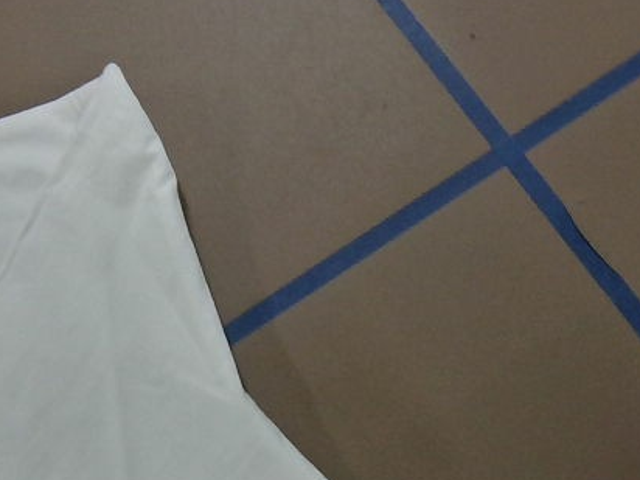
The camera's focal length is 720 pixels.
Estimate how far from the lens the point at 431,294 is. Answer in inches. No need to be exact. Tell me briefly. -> Depth: 13 in.
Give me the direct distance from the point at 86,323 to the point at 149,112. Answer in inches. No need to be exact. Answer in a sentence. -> The distance is about 4 in.
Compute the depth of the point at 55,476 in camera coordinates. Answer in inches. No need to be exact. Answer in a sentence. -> The camera is 13 in from the point at 55,476.
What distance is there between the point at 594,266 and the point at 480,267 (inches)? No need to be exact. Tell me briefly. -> Straight line: 2 in.
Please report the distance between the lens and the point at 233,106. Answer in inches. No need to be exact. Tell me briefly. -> Somewhere near 14 in.
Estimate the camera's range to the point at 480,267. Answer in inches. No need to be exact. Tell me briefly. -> 13 in.
